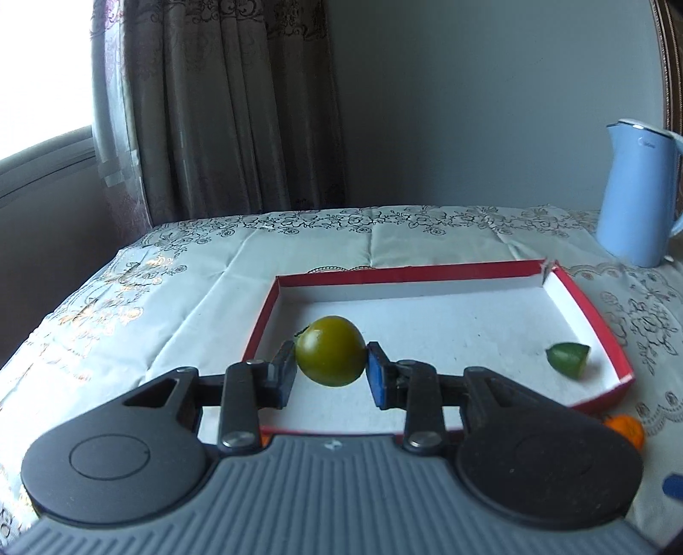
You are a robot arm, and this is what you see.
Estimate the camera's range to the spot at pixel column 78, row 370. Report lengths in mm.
Somewhere near 258 mm.
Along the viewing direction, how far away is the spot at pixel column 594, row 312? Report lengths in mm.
About 224 mm.
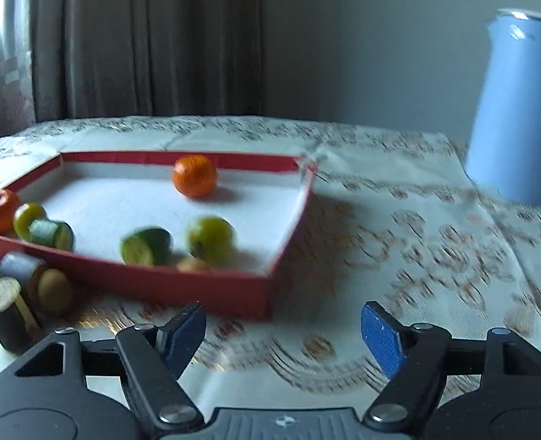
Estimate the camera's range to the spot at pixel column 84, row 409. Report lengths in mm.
Somewhere near 54 mm.
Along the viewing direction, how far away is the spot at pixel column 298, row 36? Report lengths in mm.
About 1145 mm.
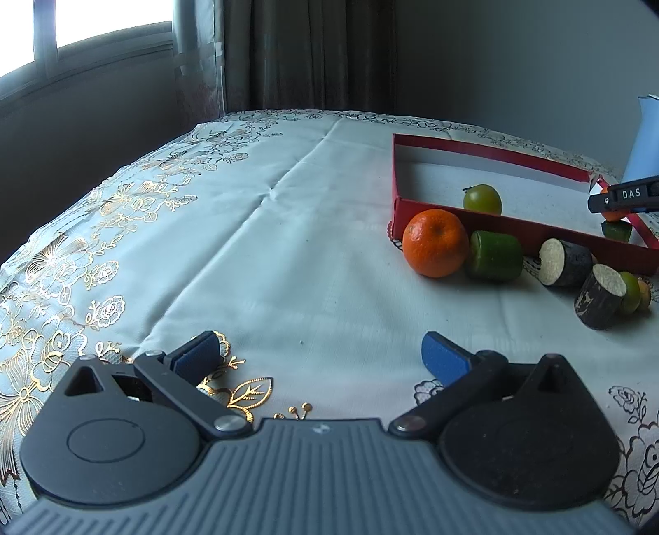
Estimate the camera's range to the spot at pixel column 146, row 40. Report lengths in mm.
Somewhere near 556 mm.
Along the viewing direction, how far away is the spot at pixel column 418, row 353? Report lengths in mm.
About 147 mm.
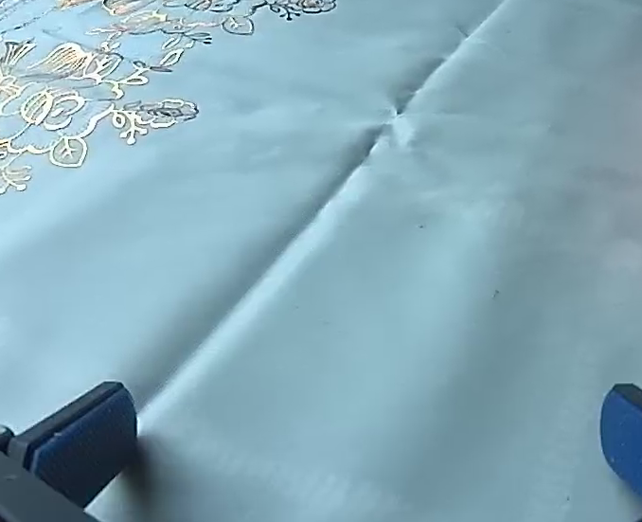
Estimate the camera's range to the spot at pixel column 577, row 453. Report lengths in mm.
Somewhere near 147 mm.
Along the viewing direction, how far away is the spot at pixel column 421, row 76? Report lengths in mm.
About 281 mm.
